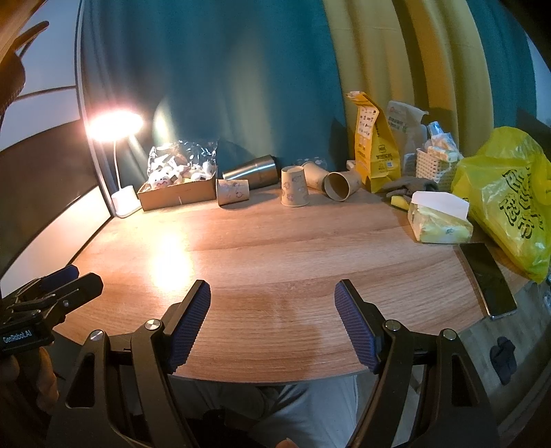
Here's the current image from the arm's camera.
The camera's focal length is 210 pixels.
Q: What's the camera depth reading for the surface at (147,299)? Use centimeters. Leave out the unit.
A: 29.1
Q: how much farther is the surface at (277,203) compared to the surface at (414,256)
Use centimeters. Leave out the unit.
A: 23.0
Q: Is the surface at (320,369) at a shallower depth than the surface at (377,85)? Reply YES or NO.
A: YES
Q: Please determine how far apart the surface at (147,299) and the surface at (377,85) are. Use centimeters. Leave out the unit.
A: 81.0
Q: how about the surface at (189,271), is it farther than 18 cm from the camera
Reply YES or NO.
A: YES
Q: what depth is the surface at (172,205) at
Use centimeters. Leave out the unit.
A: 60.1
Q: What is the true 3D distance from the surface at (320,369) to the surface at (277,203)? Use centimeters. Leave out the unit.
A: 40.5
